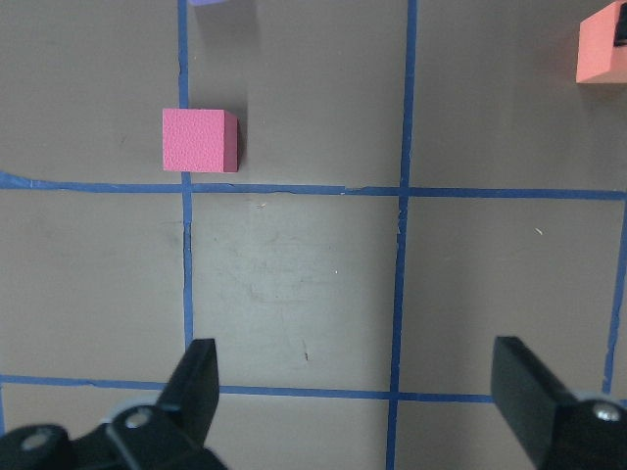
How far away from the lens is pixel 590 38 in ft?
1.463

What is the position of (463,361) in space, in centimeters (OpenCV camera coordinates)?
(16.2, 14.7, 52.3)

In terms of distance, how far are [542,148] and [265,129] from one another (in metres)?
0.295

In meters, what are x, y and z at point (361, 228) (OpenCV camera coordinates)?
(0.043, -0.005, 0.506)

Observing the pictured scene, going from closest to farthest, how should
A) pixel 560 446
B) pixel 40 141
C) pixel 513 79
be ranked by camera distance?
pixel 560 446 < pixel 513 79 < pixel 40 141

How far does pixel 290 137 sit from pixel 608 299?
0.392m

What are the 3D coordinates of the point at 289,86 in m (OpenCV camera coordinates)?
(-0.034, -0.156, 0.486)

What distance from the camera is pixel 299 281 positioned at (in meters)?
0.518

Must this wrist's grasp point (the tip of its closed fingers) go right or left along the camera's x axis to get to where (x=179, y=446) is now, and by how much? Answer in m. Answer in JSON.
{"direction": "left", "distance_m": 0.038}

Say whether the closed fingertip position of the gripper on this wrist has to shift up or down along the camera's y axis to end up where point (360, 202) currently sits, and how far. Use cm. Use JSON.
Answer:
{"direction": "up", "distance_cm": 7.3}

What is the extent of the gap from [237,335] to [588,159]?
430 mm

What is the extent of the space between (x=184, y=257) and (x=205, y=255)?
24mm

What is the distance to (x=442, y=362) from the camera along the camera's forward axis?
52.4cm

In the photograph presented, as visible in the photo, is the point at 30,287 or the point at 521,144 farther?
the point at 30,287

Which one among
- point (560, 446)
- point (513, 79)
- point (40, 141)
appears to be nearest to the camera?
point (560, 446)

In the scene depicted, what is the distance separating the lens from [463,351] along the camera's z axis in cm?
52.1

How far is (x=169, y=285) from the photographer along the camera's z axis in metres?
0.526

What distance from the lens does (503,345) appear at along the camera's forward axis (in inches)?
5.34

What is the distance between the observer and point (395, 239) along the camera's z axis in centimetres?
50.6

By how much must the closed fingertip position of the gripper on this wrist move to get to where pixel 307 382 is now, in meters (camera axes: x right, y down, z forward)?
(-0.028, 0.136, 0.376)

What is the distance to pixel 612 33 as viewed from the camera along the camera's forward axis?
41.1cm

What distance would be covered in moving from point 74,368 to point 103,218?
18.7cm

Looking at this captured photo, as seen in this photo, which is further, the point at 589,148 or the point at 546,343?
the point at 546,343

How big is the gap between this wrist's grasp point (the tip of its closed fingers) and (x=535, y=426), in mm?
62

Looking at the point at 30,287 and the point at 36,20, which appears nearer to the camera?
the point at 36,20

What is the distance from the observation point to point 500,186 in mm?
491

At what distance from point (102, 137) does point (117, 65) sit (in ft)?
0.261
